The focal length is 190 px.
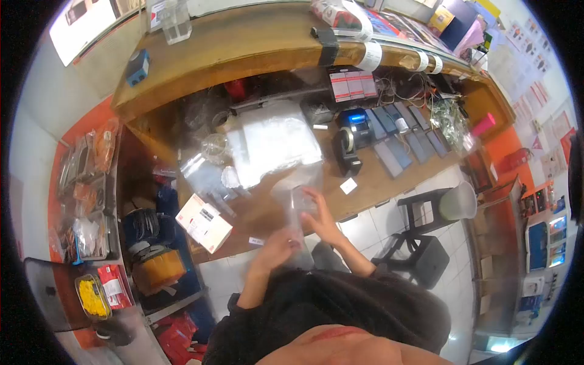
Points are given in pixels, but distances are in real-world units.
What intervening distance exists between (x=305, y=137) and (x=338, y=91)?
26.3 cm

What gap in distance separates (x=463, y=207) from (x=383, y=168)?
0.934 meters

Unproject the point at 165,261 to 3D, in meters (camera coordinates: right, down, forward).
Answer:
(-0.944, 0.599, 1.005)

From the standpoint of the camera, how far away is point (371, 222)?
1.531m

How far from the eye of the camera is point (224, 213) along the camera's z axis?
0.596m

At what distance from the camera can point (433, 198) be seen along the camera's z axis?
1.100 meters

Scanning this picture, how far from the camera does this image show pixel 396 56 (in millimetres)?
423

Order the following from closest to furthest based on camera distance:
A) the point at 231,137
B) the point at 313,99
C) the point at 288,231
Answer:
the point at 288,231, the point at 231,137, the point at 313,99

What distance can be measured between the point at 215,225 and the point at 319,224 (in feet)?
1.045

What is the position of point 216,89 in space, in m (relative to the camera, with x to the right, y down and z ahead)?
(-0.331, -0.362, 0.654)

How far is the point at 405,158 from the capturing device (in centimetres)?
74.8

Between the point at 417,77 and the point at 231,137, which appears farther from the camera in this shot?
the point at 417,77

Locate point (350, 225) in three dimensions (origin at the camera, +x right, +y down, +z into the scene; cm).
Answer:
(45.6, 40.9, 153.1)

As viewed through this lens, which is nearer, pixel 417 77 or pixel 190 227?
pixel 190 227

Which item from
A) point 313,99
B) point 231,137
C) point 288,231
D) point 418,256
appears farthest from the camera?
point 418,256

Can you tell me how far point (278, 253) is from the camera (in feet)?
1.323

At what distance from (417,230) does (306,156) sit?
1269 mm

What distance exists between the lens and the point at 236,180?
2.073ft

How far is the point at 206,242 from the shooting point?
1.621 feet

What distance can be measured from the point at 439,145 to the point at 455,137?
8.76 inches

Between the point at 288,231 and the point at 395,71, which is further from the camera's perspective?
the point at 395,71

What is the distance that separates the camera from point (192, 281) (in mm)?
1067

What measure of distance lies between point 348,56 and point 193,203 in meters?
0.622
